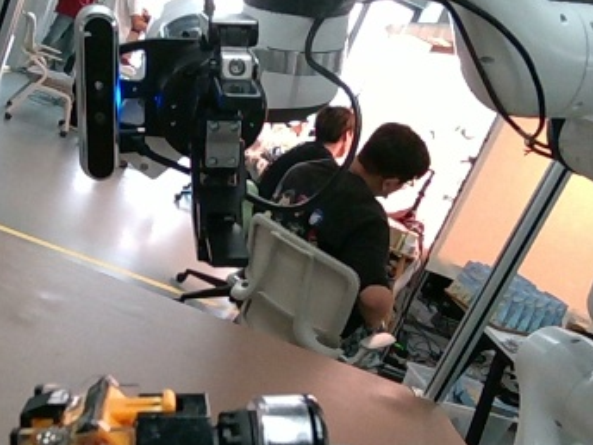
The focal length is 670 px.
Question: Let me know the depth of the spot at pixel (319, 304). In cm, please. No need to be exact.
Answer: 206

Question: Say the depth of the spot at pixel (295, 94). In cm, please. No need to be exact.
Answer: 56

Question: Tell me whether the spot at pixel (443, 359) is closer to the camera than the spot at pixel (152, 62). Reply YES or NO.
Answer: NO

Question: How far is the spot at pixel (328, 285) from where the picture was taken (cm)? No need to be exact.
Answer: 204

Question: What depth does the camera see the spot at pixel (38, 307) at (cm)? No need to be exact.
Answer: 118

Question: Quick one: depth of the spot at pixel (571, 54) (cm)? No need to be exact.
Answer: 62

